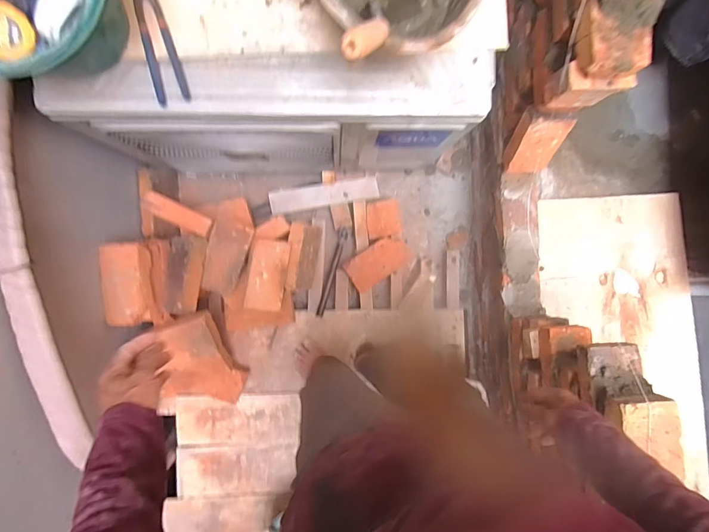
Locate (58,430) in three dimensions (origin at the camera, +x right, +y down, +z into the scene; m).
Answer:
(-0.532, 0.298, 0.757)

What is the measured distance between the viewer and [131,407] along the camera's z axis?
43.1 centimetres

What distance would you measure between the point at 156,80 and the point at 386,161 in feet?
2.298

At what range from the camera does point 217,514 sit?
117.5 cm

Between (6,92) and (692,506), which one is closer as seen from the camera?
(692,506)

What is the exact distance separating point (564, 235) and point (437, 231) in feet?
1.230

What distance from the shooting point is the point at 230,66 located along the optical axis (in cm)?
71.2

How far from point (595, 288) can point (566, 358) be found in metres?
0.409

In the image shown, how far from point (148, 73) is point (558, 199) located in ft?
3.416

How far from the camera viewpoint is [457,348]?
1201 millimetres

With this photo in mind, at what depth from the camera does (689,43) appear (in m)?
0.931

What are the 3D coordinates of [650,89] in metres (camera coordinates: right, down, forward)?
(0.874, -0.518, 1.125)

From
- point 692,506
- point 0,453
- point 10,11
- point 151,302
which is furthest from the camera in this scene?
point 151,302

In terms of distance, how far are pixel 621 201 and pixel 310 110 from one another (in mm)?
931

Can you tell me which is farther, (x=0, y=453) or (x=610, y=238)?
(x=610, y=238)

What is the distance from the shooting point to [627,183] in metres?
1.139

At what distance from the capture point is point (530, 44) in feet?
2.717

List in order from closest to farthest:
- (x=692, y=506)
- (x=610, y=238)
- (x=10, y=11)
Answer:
(x=692, y=506) → (x=10, y=11) → (x=610, y=238)

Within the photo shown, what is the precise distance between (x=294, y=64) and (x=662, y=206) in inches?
42.27

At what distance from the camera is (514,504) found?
280 mm

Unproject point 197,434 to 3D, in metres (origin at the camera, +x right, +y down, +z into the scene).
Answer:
(-0.443, 0.481, 1.171)

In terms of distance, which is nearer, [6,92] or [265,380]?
[6,92]

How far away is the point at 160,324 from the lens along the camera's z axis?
1051mm
